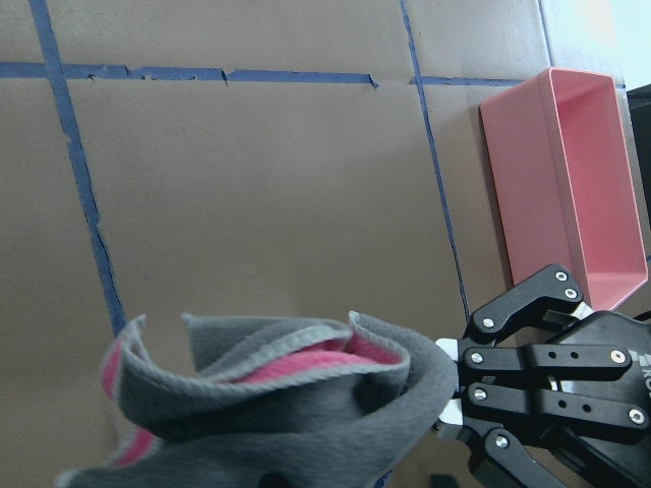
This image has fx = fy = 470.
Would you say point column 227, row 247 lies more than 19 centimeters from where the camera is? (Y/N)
Y.
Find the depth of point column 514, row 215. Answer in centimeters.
Maybe 63.5 centimeters.
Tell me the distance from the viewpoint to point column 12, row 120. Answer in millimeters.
Point column 12, row 120 sits about 286 millimeters away.
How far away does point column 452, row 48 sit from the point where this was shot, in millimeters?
619 millimeters, roughly.
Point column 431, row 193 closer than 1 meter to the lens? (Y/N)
Y.
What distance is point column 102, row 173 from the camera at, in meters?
Point column 102, row 173 sits about 0.317 meters away.
